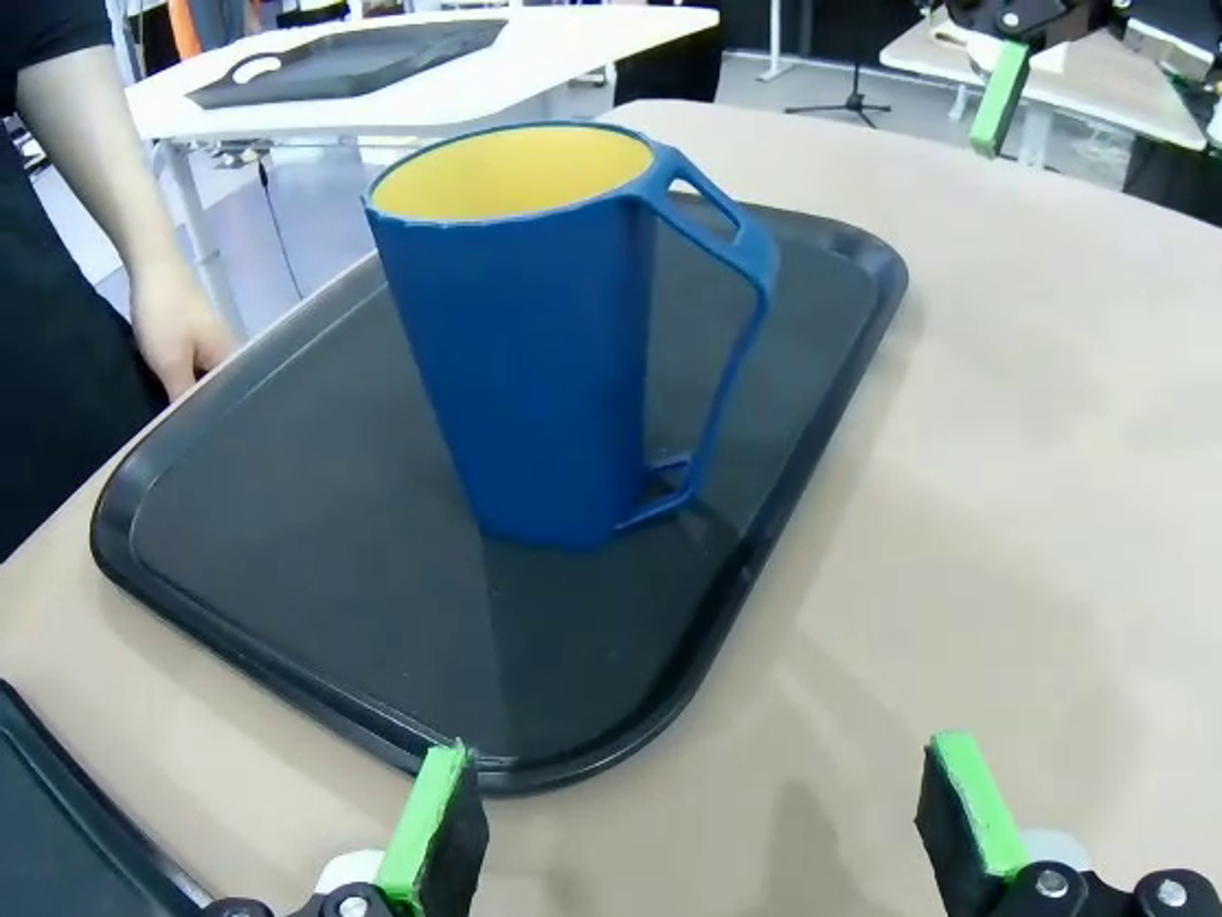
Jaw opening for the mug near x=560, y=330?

0.102 metres

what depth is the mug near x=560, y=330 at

0.188 metres

